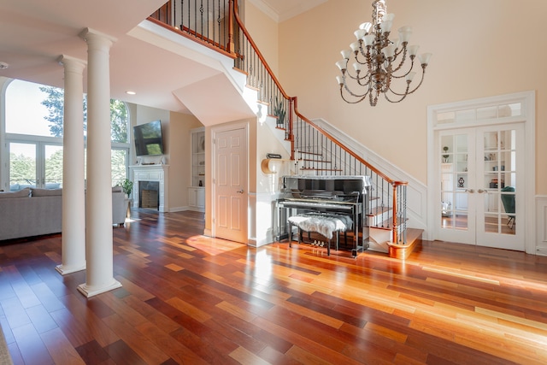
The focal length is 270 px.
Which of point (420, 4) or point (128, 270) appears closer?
point (128, 270)

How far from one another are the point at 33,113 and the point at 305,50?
27.2ft

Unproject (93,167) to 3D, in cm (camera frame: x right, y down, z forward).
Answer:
(-182, -15, 271)

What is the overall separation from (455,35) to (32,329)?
6.76m

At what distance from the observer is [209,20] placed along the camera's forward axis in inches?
269

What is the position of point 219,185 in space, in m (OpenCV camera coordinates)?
(-1.04, 0.05, 5.13)

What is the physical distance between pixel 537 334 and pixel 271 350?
203cm

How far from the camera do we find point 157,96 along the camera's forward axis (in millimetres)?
4867

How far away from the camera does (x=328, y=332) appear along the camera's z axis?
2.05 metres

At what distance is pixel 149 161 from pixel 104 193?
7220 mm

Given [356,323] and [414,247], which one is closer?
[356,323]

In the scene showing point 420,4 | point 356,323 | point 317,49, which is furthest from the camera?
point 317,49

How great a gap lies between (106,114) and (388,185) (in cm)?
461

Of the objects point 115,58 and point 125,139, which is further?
point 125,139

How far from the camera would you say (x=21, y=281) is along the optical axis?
3.02m

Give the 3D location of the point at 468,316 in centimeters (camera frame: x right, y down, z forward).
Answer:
(167, 115, 229)

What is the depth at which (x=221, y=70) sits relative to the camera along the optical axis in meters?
3.74

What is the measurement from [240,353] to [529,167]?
16.3 ft

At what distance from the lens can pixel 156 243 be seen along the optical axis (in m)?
4.74

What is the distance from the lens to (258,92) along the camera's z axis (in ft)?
14.6

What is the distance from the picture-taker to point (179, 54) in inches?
127

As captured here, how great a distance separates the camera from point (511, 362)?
1740mm

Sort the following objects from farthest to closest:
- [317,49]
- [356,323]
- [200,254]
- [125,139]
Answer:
[125,139] > [317,49] > [200,254] > [356,323]
